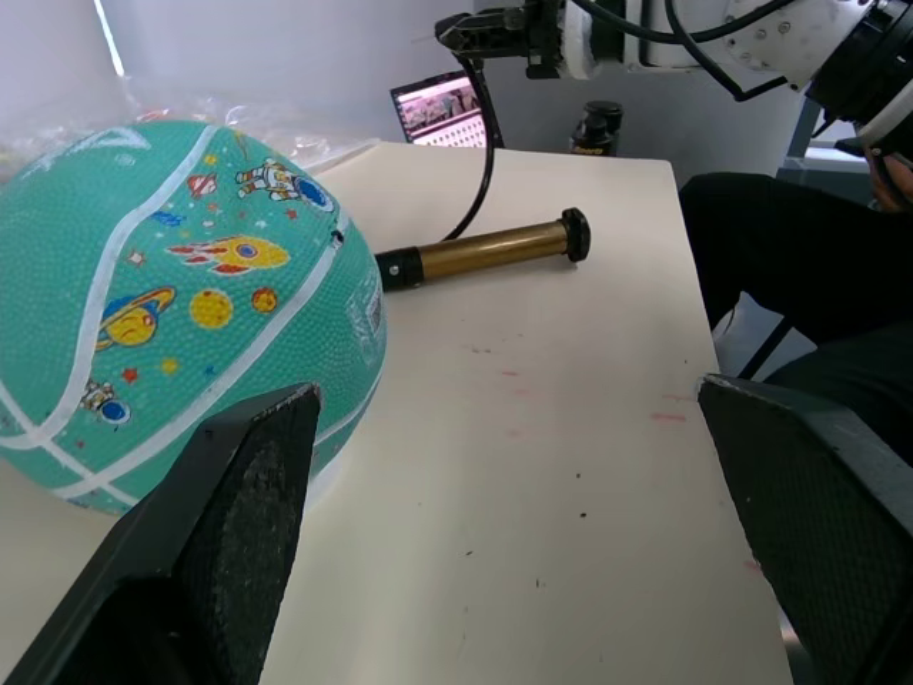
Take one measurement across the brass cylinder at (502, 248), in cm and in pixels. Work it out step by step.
Physical span ≈ 12.6 cm
Edge pixels: (422, 263), (567, 236)
Apparent span = √((567 − 422)² + (263 − 236)²) = 147 px
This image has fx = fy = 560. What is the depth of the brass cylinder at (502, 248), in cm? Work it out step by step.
Depth = focal length × physical span / apparent span = 560 × 12.6 / 147 = 48.0 cm
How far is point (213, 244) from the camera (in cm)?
18.9
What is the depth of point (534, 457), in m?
0.298
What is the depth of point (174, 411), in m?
0.183
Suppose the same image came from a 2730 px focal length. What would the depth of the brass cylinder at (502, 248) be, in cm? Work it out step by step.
Depth = focal length × physical span / apparent span = 2730 × 12.6 / 147 = 234.0 cm
